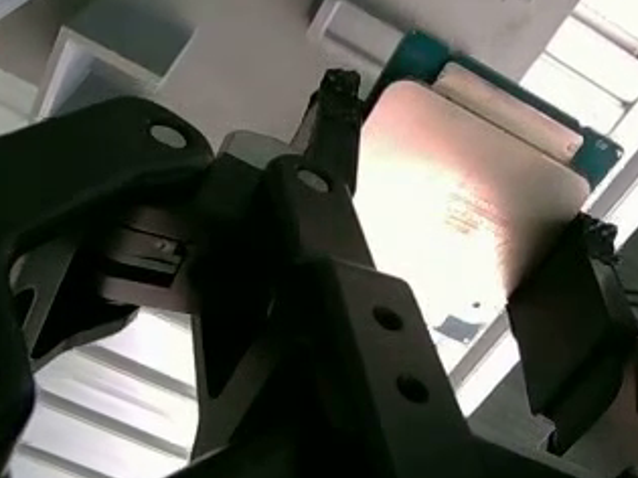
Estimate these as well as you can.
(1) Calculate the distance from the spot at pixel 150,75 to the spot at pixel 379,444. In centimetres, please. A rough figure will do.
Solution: 20 centimetres
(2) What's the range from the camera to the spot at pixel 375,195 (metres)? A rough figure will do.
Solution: 0.14 metres
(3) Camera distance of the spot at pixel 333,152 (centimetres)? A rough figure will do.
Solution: 13 centimetres
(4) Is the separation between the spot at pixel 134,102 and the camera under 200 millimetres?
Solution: yep
